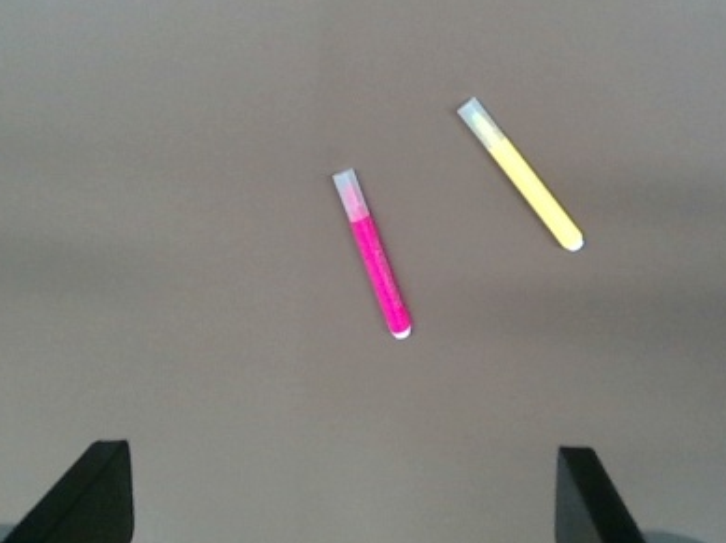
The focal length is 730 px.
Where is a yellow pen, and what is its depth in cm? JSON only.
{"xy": [474, 114], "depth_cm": 49.8}
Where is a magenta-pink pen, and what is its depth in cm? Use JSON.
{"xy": [363, 224], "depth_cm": 52.1}
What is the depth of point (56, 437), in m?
0.576
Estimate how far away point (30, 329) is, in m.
0.551
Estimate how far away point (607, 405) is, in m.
0.559
